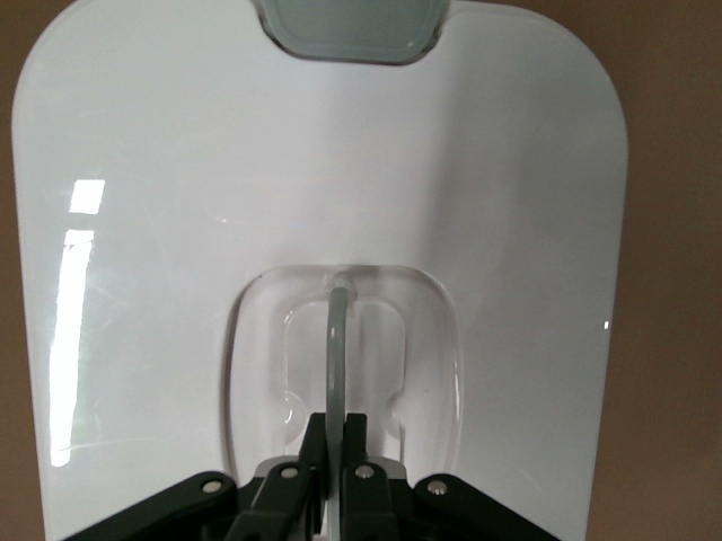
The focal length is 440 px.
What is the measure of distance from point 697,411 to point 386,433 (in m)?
0.250

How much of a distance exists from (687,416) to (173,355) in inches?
13.94

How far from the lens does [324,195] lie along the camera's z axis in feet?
0.686

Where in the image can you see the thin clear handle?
(335, 351)

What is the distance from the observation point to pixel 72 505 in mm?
215

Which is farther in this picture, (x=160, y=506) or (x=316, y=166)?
(x=316, y=166)

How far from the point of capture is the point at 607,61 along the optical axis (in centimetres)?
24.2

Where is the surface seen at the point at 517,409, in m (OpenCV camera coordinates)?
(0.084, 0.074, 0.240)

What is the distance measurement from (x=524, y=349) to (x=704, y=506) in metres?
0.259

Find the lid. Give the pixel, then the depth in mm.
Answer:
(339, 169), 207 mm

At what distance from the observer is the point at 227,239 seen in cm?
21.0

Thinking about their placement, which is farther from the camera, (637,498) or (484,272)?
(637,498)

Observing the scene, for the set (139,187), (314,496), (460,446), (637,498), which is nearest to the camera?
(314,496)

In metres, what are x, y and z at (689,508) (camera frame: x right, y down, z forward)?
(0.258, 0.186, 0.345)

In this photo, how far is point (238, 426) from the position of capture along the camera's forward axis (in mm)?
225

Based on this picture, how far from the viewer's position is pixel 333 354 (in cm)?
17.0

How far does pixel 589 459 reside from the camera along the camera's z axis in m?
0.251

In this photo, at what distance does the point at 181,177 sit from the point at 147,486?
15.4 centimetres

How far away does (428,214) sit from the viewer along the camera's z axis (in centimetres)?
21.5
